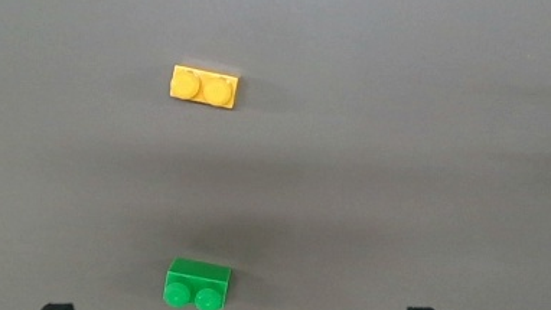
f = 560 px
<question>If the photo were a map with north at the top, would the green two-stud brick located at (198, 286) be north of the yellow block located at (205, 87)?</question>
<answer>No.</answer>
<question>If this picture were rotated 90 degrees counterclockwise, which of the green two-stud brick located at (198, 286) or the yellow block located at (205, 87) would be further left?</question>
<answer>The yellow block.</answer>
